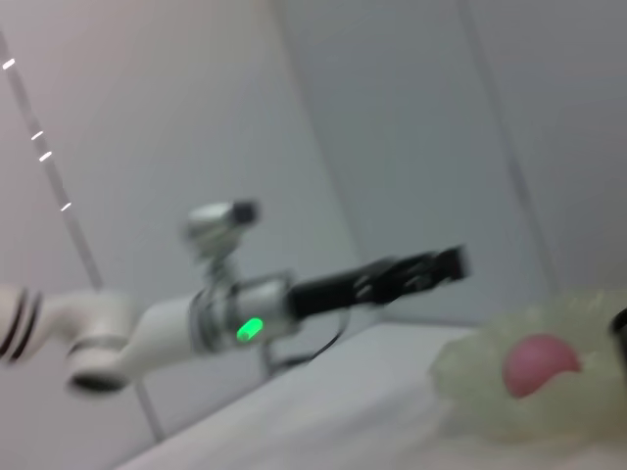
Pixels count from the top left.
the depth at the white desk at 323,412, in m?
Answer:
~0.707 meters
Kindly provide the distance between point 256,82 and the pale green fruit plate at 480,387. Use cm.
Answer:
~59.9 centimeters
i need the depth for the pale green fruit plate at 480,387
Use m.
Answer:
~0.538 meters
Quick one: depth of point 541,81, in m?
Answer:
~0.588 meters
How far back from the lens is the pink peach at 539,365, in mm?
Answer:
~538 millimeters
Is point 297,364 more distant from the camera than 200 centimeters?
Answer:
No
